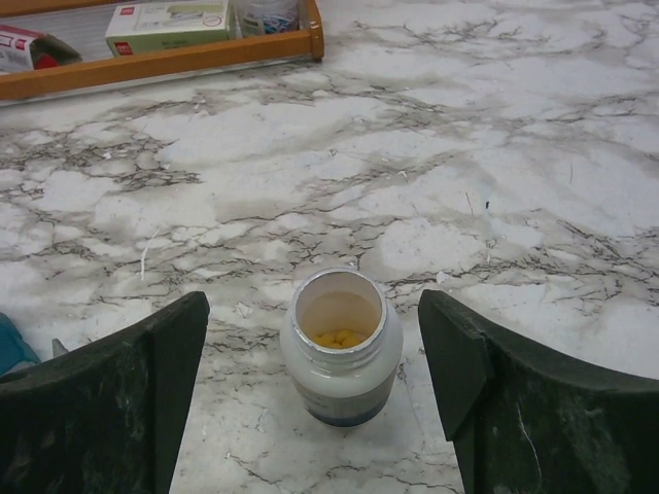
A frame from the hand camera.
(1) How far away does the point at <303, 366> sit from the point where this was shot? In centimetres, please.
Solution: Around 15.4 centimetres.
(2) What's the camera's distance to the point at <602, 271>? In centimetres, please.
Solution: Around 24.6 centimetres.
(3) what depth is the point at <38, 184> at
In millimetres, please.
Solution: Around 313 millimetres.
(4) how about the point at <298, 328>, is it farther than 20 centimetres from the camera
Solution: No.
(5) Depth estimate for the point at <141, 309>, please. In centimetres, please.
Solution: Around 24.6 centimetres.
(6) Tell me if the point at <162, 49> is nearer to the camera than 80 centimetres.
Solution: Yes.
